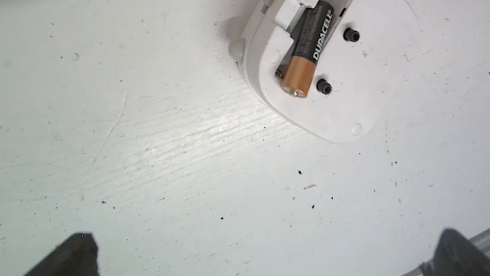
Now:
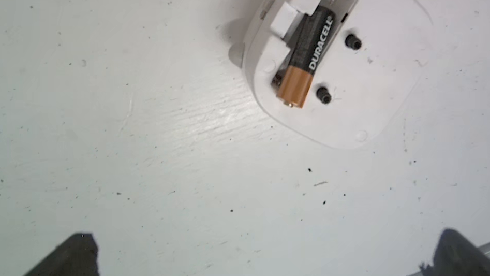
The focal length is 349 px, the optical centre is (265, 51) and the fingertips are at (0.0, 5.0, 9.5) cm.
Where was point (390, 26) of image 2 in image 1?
[383, 21]
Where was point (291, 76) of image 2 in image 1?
[296, 66]
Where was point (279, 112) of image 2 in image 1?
[282, 104]
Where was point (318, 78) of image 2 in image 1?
[319, 70]
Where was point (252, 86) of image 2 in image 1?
[256, 78]
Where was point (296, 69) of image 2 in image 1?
[300, 59]
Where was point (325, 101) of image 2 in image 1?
[326, 92]
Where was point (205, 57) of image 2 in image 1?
[202, 54]
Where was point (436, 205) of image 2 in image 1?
[415, 206]
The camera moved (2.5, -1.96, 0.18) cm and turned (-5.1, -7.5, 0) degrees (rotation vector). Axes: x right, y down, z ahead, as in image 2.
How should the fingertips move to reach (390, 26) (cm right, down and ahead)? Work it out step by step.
Same point in image 1: (383, 21)
Lens distortion: small
With the camera's turn undone = (383, 21) rotated by (5.1, 7.5, 0) degrees = (438, -13)
Disparity in x = 438 − 390 = 48 px
Pixels from centre = 438 − 265 = 173 px
Depth = (focal length × move right − pixels from centre × move ahead) / disparity = (349 × 2.5 − 173 × 0.18) / 48 = (872.5 − 31.14) / 48 = 841.36 / 48 = 17.5 cm
Right of the camera = (x − centre x) × depth / focal length = (390 − 265) × 17.5 / 349 = 6.3 cm
Down from the camera = (y − centre y) × depth / focal length = (26 − 51) × 17.5 / 349 = -1.3 cm
From the fingertips = (right, down, depth) − fingertips = (6.3, -1.3, 17.5) − (0.0, 5.0, 9.5) = (6.3, -6.3, 8.0) cm
Is that point where the fingertips would close? no
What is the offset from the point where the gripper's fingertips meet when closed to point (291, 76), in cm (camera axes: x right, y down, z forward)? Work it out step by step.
Same point in image 1: (296, 66)
Lens distortion: small
With the camera's turn undone = (296, 66) rotated by (5.1, 7.5, 0) degrees = (343, 35)
Disparity in x = 343 − 291 = 52 px
Pixels from centre = 343 − 265 = 78 px
Depth = (focal length × move right − pixels from centre × move ahead) / disparity = (349 × 2.5 − 78 × 0.18) / 52 = (872.5 − 14.04) / 52 = 858.46 / 52 = 16.5 cm
Right of the camera = (x − centre x) × depth / focal length = (291 − 265) × 16.5 / 349 = 1.2 cm
Down from the camera = (y − centre y) × depth / focal length = (76 − 51) × 16.5 / 349 = 1.2 cm
From the fingertips = (right, down, depth) − fingertips = (1.2, 1.2, 16.5) − (0.0, 5.0, 9.5) = (1.2, -3.8, 7.0) cm
Is that point where the fingertips would close? no
